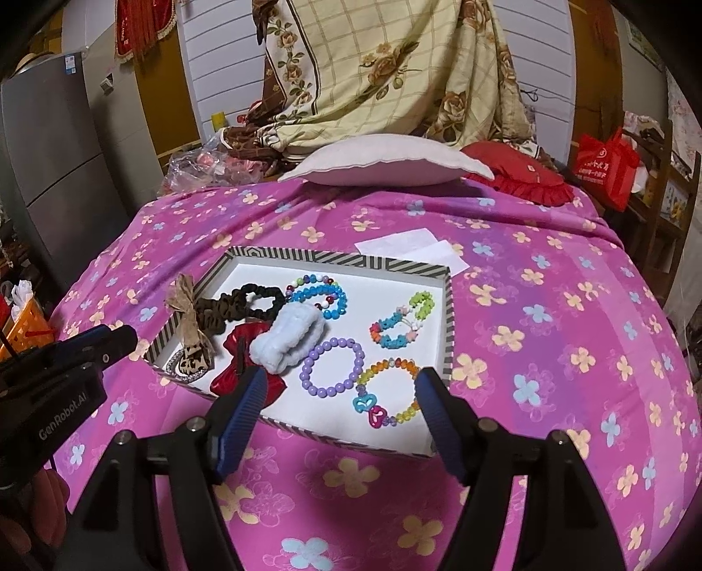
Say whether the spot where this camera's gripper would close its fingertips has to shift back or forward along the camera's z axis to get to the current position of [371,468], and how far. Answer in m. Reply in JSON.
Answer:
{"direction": "forward", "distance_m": 0.069}

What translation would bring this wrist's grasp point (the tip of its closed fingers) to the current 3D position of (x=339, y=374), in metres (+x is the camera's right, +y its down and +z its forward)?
(-0.001, 0.039, 0.138)

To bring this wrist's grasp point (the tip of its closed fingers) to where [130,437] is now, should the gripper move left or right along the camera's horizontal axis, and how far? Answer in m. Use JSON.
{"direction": "left", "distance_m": 0.070}

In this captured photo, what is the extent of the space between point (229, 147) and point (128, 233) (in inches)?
18.20

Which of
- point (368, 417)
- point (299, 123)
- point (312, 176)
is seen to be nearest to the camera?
point (368, 417)

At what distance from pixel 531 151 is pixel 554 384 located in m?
0.960

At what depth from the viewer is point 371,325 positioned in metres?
0.305

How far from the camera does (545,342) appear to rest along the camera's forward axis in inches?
10.11

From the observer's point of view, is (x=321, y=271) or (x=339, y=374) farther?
(x=321, y=271)

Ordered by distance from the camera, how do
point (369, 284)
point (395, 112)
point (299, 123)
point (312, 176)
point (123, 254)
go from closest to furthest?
point (369, 284), point (312, 176), point (123, 254), point (395, 112), point (299, 123)

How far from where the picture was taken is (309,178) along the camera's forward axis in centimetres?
49.9

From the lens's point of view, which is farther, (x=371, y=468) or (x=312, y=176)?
(x=312, y=176)

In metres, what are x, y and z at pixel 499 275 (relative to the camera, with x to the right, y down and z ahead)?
(0.238, -0.038, 0.348)

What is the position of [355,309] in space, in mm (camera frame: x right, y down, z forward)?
(20, 11, 328)

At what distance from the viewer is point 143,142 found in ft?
3.487

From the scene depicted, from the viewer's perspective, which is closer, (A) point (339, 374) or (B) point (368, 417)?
(B) point (368, 417)

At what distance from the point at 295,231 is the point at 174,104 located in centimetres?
120.2

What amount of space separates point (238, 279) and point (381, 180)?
343 mm

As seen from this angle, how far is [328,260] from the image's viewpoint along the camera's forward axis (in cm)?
36.5

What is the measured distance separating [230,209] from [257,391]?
612 millimetres

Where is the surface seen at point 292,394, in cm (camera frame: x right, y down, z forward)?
(-4.6, 9.4, 25.6)

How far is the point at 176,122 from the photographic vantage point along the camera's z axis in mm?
953

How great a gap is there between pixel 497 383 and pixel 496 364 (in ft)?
0.078

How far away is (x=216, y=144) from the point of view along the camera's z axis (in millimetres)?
826

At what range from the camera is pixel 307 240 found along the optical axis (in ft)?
1.477

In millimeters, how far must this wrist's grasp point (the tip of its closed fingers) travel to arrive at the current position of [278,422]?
107

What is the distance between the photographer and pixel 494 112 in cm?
65.3
